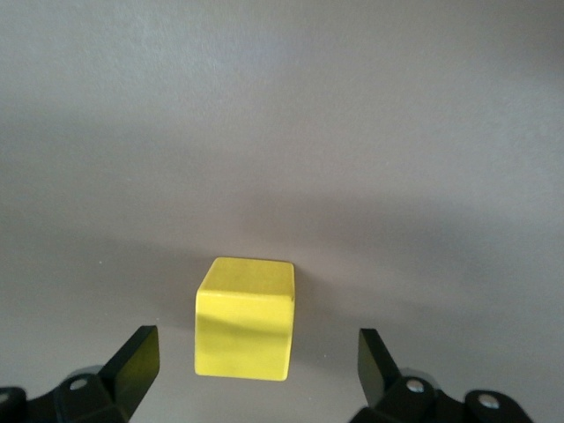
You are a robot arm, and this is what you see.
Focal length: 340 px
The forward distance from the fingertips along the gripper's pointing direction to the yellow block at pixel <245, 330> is 1 centimetre.
